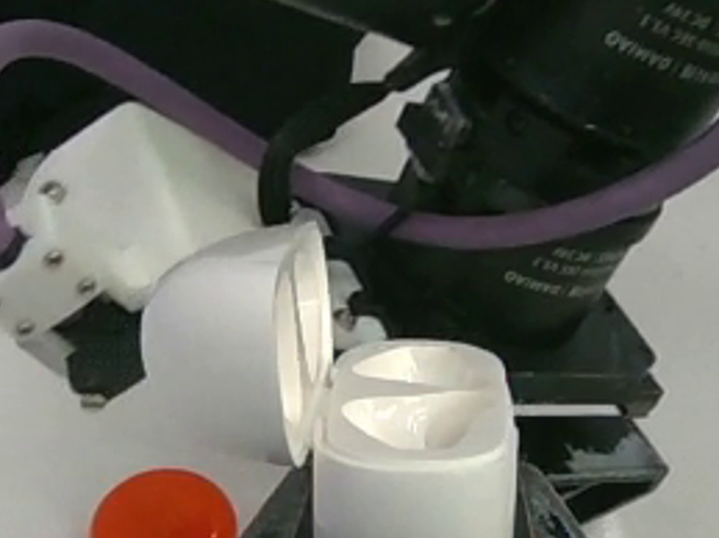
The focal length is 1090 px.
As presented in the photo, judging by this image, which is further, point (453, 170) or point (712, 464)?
point (712, 464)

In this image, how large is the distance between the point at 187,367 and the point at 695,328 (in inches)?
15.98

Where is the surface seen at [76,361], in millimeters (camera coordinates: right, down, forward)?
(-56, 19, 218)

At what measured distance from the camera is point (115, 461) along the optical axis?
406 mm

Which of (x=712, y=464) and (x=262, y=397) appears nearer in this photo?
(x=262, y=397)

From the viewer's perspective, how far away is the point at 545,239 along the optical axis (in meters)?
0.22

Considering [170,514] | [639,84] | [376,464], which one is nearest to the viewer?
[376,464]

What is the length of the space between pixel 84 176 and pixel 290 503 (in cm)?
11.1

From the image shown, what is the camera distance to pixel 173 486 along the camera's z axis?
379 millimetres

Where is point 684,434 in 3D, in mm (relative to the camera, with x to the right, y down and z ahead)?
(133, 68, 433)

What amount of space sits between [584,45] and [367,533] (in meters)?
0.14

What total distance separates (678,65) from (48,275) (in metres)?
0.13

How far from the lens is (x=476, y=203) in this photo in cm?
23.6

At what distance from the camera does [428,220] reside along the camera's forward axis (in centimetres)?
23.7

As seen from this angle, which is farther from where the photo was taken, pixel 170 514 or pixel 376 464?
pixel 170 514

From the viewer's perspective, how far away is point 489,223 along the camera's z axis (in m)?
0.23

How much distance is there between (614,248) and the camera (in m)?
0.24

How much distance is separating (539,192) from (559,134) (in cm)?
1.4

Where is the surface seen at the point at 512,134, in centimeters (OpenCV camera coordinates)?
(3.2, -2.8, 22.5)

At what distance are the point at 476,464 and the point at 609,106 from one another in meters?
0.13

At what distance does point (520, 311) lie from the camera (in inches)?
9.63

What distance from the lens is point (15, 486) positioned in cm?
39.6

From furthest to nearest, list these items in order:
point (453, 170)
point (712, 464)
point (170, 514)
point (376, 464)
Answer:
point (712, 464), point (170, 514), point (453, 170), point (376, 464)
